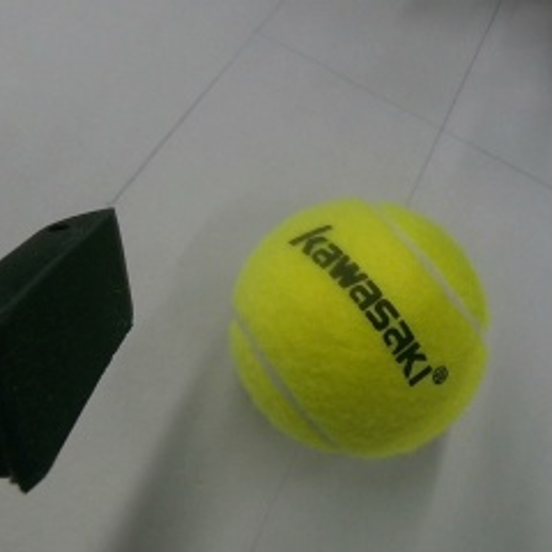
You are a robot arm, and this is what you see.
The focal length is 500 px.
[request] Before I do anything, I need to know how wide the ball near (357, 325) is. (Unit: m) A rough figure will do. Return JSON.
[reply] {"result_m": 0.06}
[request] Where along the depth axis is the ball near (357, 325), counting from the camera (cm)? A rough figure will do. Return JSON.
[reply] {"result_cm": 10}
